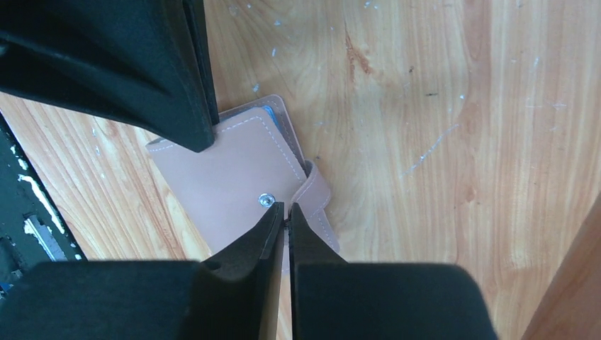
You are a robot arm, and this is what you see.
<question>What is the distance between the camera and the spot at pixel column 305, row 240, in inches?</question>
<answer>4</answer>
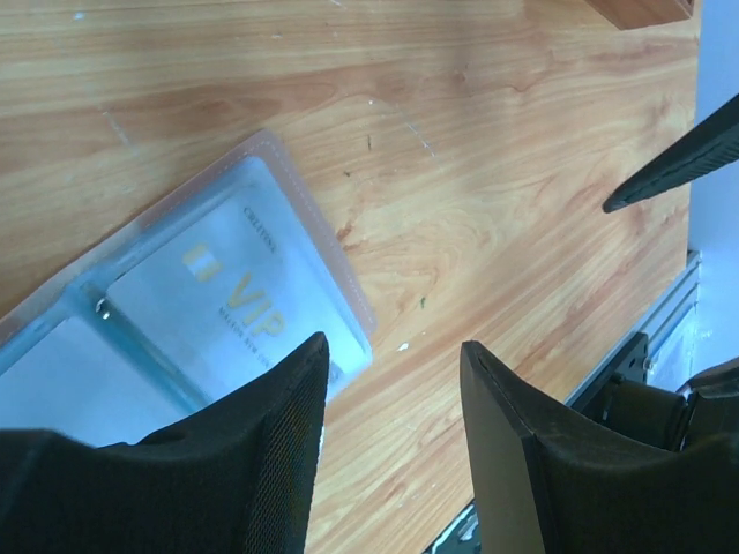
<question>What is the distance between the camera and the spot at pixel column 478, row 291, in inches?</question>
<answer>12</answer>
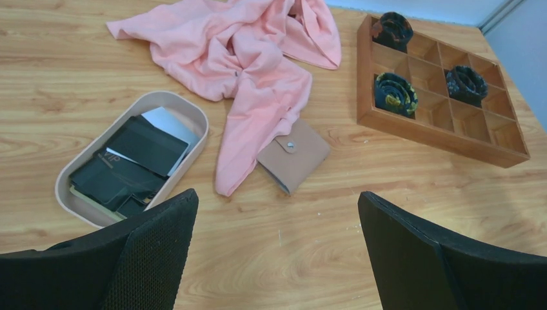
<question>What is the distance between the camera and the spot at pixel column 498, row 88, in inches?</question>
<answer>24</answer>
